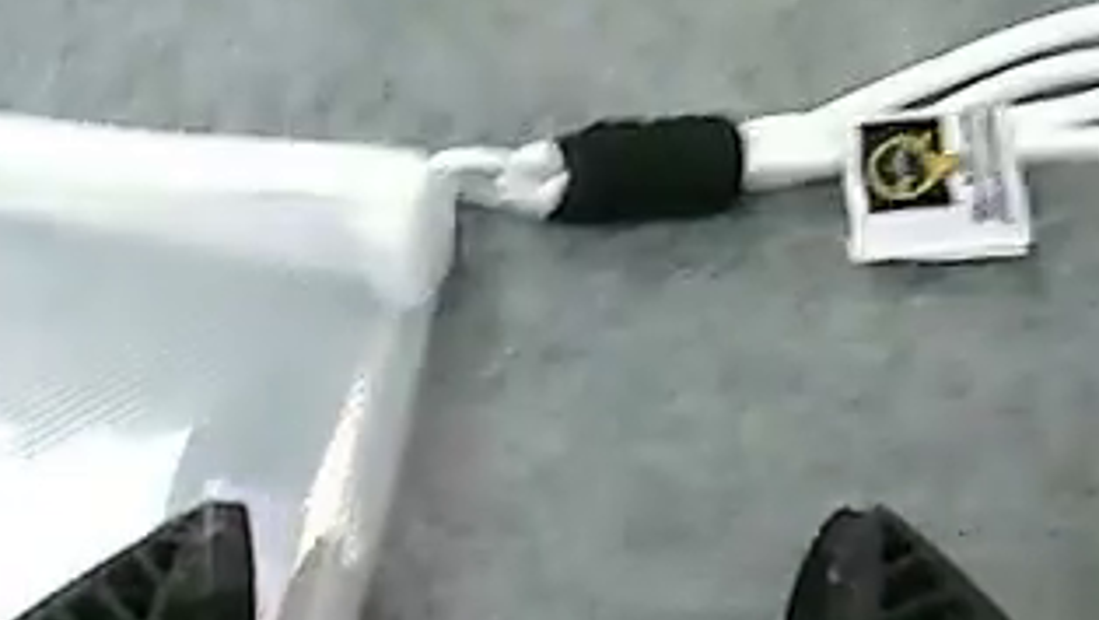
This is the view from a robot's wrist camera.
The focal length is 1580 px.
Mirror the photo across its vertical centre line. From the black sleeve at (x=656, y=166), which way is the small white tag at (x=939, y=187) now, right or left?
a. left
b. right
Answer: a. left
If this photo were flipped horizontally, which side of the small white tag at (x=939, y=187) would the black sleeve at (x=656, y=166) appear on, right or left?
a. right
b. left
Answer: a. right
